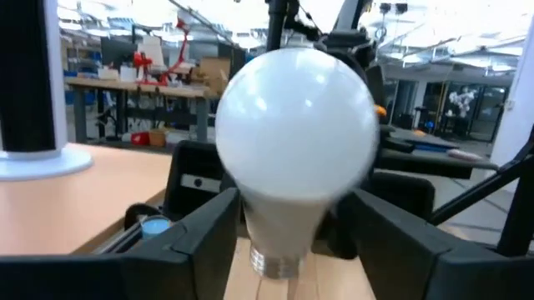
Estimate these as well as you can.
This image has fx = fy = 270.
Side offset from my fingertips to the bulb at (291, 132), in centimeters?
Left by 0.3 cm
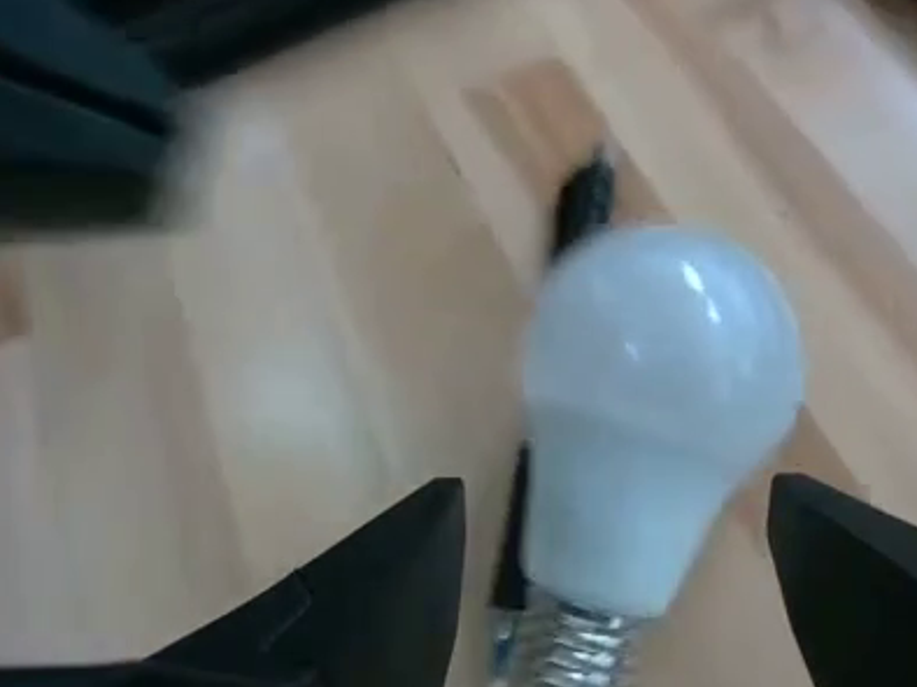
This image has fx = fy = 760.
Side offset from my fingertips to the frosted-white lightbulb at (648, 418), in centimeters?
Right by 0.4 cm
